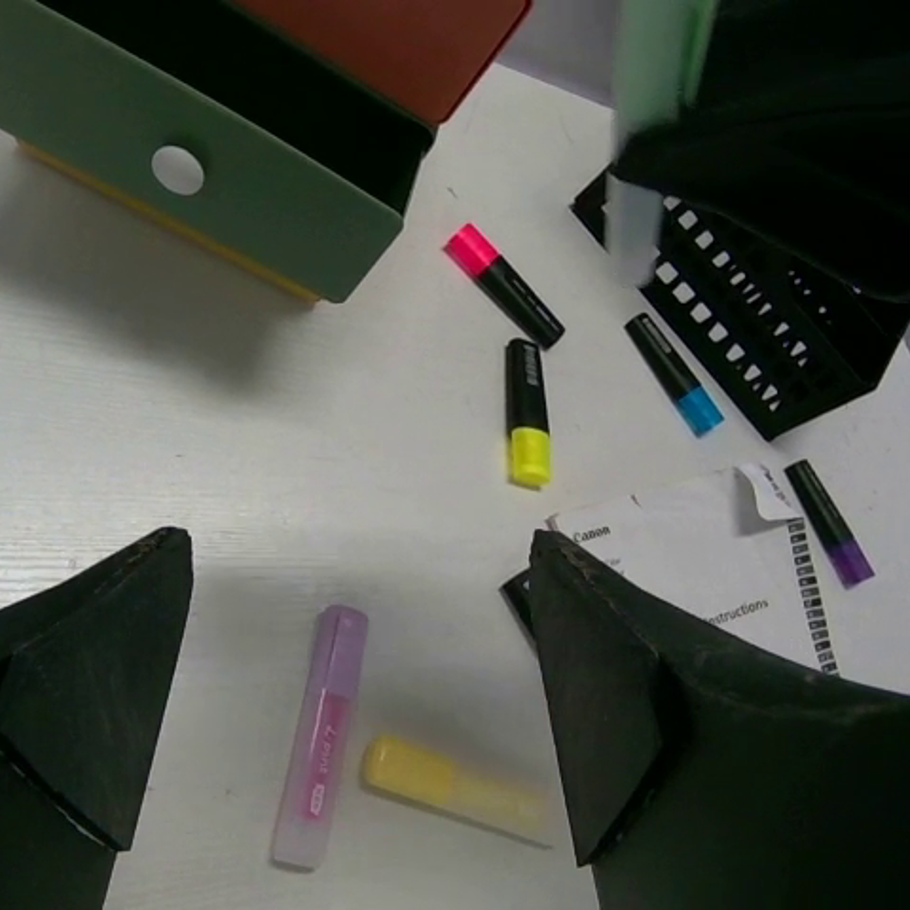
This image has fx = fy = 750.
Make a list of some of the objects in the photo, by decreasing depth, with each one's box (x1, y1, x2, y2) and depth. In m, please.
- purple highlighter: [785, 459, 874, 588]; 0.585 m
- black blue highlighter: [626, 315, 724, 436]; 0.574 m
- white paper sheet: [548, 464, 836, 673]; 0.500 m
- black yellow highlighter: [506, 339, 552, 489]; 0.472 m
- yellow highlighter: [362, 736, 548, 846]; 0.350 m
- purple highlighter: [271, 605, 368, 870]; 0.335 m

